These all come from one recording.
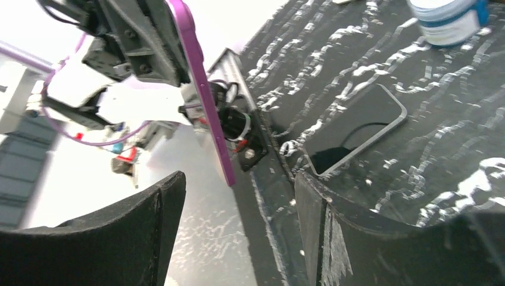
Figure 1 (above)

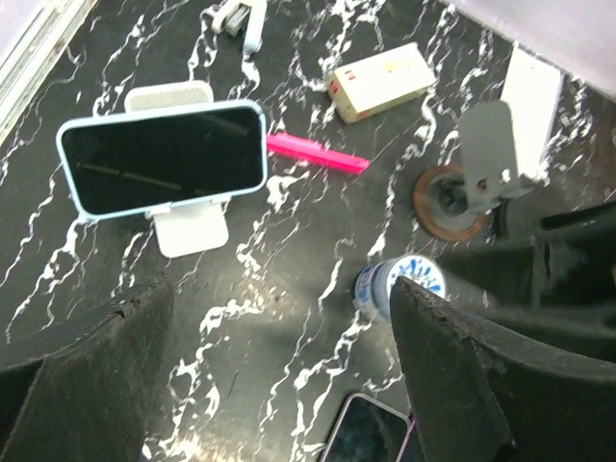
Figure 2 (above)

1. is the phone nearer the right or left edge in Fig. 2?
left
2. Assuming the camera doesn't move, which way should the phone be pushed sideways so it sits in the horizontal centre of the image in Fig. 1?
left
